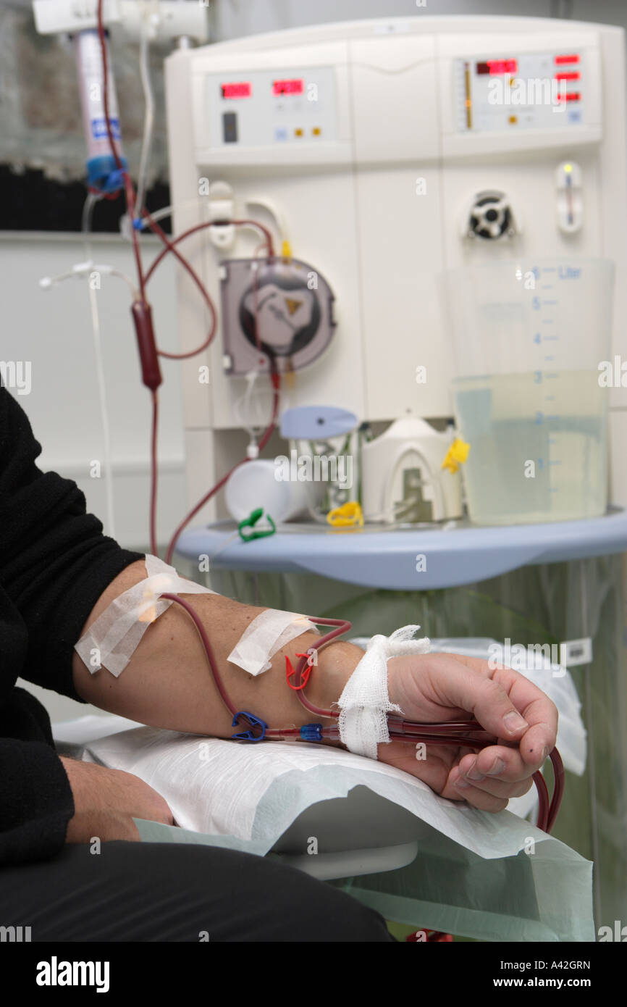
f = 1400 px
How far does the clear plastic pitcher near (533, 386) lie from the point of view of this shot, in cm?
About 128.0 cm.
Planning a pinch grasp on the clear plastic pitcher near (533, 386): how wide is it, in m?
0.138 m
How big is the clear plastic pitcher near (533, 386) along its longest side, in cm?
Roughly 24.0 cm.
